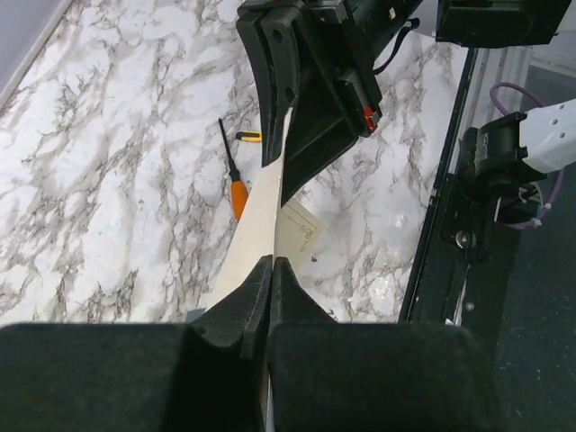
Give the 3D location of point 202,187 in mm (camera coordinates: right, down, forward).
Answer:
(-138, -51, 548)

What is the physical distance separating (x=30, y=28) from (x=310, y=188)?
56.8 cm

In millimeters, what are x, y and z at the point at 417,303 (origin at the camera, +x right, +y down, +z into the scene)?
(182, 120, 507)

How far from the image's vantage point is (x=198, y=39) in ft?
2.045

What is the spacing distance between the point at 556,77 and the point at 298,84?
2.083ft

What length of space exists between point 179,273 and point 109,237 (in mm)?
122

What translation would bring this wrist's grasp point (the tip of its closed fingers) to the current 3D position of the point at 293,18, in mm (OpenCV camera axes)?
(8, -127, 38)

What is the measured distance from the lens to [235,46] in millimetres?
620

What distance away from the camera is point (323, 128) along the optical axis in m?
0.239

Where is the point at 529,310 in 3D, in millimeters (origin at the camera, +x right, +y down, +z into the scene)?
(344, 130, 504)

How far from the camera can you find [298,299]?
97 mm

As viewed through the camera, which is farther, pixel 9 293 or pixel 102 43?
pixel 102 43

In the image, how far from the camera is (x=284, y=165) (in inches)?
9.45

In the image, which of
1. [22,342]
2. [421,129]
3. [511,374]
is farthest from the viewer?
[421,129]

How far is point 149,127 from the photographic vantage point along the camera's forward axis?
57.4 cm

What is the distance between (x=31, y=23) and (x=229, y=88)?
1.219ft

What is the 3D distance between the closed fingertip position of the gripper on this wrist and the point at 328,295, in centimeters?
37.4

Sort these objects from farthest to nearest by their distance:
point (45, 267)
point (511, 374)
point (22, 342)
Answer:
point (45, 267), point (511, 374), point (22, 342)

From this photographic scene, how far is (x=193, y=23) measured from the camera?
0.632m

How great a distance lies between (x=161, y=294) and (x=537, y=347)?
1.763ft

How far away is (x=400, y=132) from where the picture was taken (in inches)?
22.84

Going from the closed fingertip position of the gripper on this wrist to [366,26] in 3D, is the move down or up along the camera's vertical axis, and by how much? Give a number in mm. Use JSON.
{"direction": "up", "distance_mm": 139}

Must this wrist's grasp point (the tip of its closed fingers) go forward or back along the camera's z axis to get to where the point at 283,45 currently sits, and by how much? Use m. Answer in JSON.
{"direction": "forward", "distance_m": 0.048}

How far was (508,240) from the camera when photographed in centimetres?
53.1

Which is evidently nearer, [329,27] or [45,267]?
[329,27]

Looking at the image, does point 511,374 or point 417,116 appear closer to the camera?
point 511,374

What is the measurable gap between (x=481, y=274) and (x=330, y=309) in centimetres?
23.0
